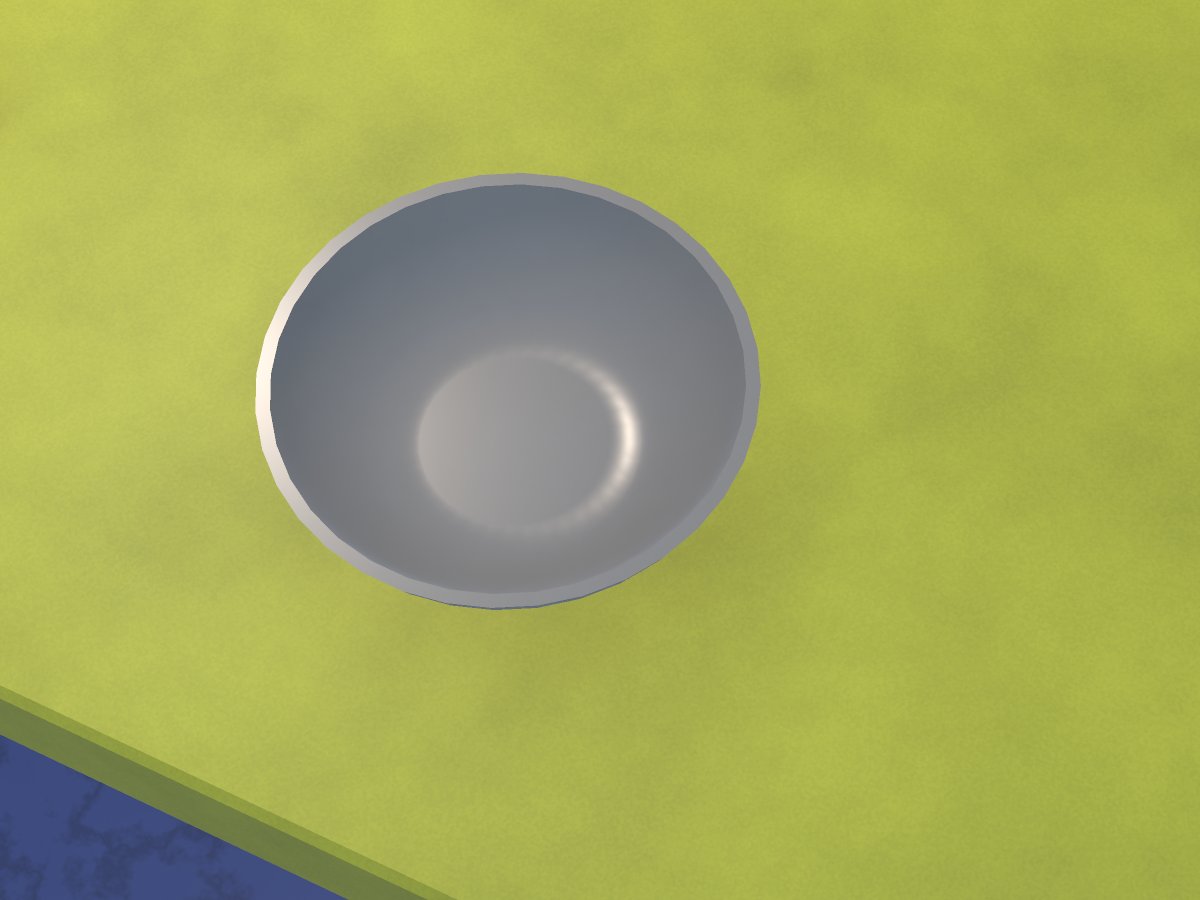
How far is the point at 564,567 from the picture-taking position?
52.2cm

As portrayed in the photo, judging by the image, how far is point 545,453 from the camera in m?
0.540

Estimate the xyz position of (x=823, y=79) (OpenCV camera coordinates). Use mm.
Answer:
(52, -86, 592)

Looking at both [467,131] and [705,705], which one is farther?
[467,131]

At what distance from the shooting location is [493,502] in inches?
21.06

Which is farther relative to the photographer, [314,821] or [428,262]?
[428,262]

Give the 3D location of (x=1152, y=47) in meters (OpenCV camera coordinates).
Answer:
(0.129, -0.094, 0.594)

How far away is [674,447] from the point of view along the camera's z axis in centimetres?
53.5

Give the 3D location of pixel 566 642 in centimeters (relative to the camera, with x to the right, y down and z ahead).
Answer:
(-0.7, 4.0, 52.3)

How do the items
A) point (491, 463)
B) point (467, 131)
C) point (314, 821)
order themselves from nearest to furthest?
point (314, 821) → point (491, 463) → point (467, 131)

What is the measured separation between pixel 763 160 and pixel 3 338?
175 mm

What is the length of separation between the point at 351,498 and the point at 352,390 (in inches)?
1.07

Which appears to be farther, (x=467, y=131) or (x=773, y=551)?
(x=467, y=131)

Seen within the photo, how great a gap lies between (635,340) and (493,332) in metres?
0.032

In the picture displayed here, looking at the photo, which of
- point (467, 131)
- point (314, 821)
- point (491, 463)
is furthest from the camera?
point (467, 131)

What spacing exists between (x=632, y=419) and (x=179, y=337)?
0.103 metres

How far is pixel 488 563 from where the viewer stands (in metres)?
0.525

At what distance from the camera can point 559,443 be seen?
0.541m

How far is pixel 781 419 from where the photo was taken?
0.548 meters

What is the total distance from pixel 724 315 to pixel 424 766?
0.112m

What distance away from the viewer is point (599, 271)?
550 mm

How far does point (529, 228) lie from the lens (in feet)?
1.806

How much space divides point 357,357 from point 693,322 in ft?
0.238
